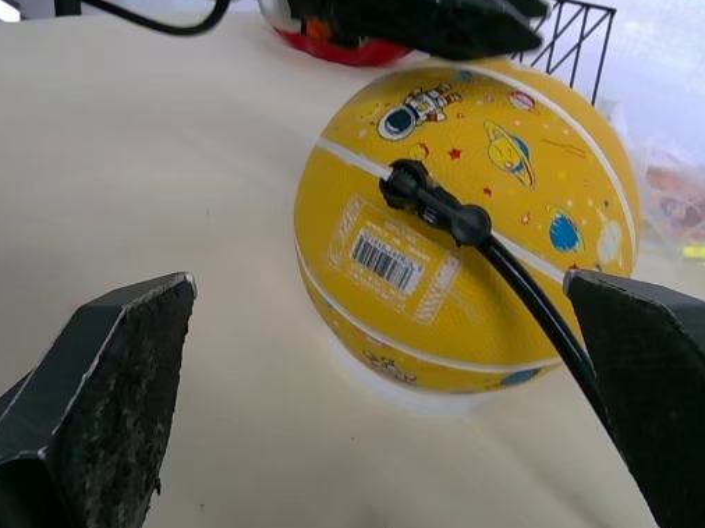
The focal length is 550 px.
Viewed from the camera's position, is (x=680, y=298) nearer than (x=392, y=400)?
Yes

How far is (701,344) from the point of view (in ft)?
0.23

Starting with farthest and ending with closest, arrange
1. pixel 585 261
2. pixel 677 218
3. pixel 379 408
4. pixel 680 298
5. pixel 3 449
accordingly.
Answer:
pixel 677 218 → pixel 379 408 → pixel 585 261 → pixel 680 298 → pixel 3 449

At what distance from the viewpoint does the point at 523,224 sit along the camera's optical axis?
0.716ft

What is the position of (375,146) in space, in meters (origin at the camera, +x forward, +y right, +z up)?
(0.237, 0.010, 0.051)

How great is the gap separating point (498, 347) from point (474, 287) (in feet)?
0.11

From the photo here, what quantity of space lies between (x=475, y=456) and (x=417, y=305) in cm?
9.6

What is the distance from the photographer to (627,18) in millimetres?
734

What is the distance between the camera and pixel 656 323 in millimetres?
77

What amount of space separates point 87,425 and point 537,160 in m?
0.20

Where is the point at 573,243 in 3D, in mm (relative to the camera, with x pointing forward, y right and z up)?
(224, 89, 8)

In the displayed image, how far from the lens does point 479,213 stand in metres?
0.20

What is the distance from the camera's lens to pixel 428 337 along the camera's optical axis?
0.24 m

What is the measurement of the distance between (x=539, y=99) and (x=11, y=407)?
227 mm

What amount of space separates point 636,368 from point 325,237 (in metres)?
0.18

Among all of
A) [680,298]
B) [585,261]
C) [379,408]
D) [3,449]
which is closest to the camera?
[3,449]

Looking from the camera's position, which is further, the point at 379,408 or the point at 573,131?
the point at 379,408

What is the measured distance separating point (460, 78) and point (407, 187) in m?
0.07

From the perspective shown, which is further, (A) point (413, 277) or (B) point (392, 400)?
(B) point (392, 400)

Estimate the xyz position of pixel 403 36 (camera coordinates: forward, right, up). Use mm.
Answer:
(206, 19, 86)

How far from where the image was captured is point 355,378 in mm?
303

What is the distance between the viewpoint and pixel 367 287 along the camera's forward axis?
241mm

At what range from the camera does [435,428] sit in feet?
0.94
